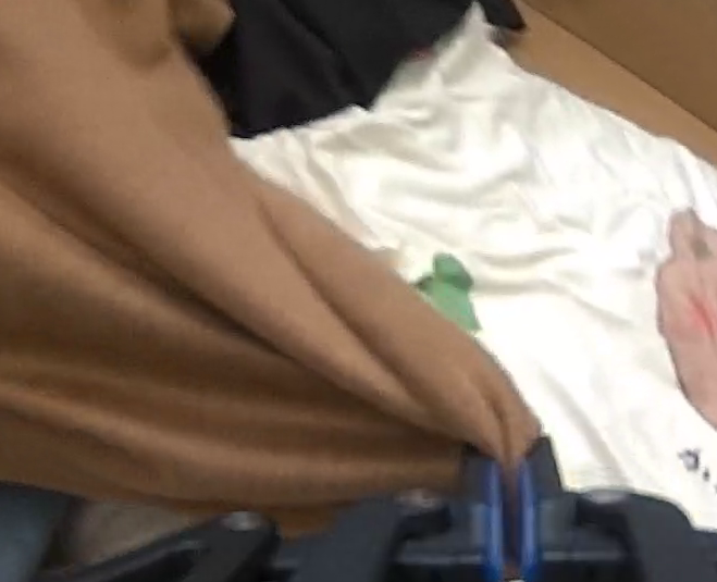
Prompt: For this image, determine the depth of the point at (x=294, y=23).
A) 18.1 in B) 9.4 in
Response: A

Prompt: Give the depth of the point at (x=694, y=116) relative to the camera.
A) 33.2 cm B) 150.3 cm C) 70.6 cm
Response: C

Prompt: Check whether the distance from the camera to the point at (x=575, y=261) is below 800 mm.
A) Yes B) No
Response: A

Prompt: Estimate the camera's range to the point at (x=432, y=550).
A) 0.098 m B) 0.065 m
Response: A

